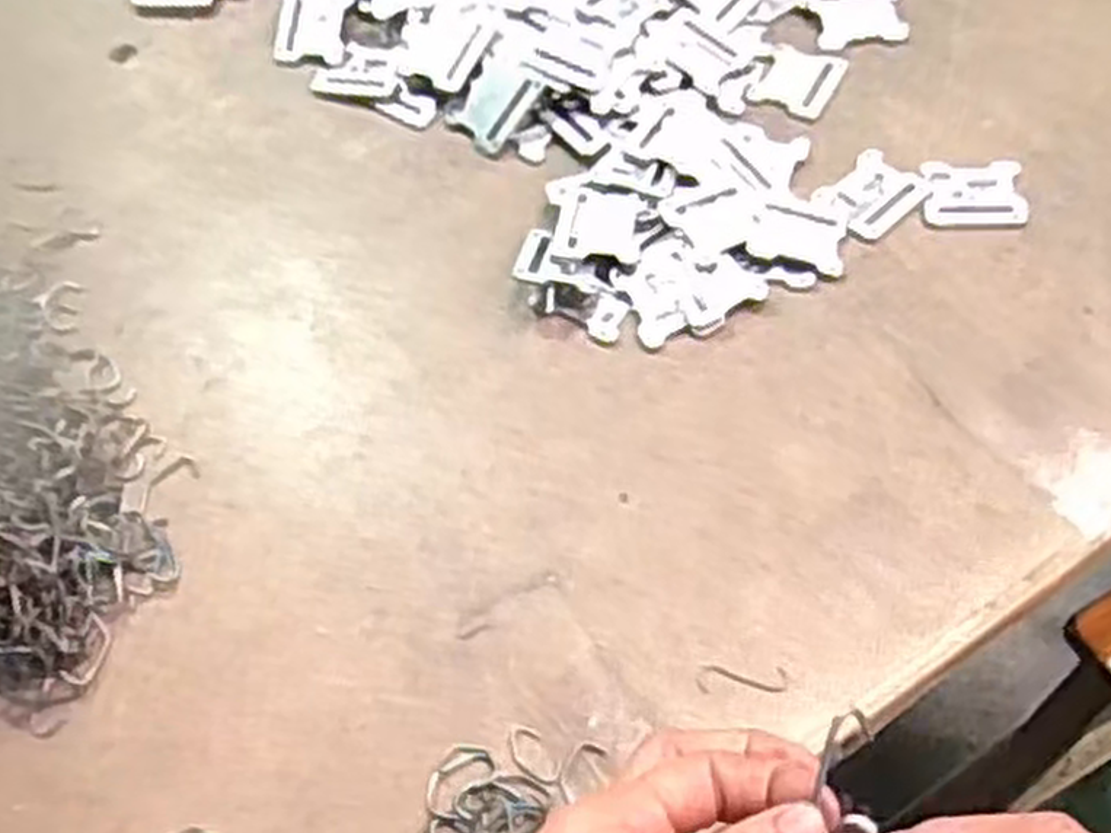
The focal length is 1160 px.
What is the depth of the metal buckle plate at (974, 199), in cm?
60.5
